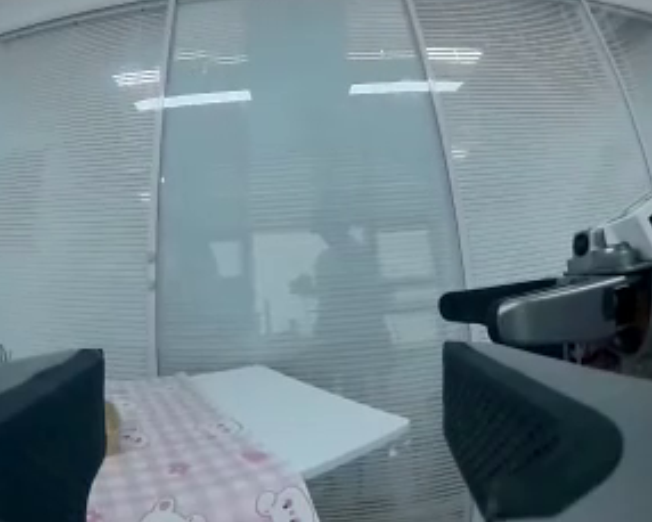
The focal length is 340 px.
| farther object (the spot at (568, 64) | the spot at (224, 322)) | spot at (568, 64) |
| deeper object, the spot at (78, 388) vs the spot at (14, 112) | spot at (14, 112) |
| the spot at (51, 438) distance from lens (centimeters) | 5.9 |
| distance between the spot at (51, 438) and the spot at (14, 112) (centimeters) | 189.7 |
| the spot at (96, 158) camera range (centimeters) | 115.9 |
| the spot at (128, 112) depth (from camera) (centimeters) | 117.4 |
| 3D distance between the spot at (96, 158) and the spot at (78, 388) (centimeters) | 144.9 |
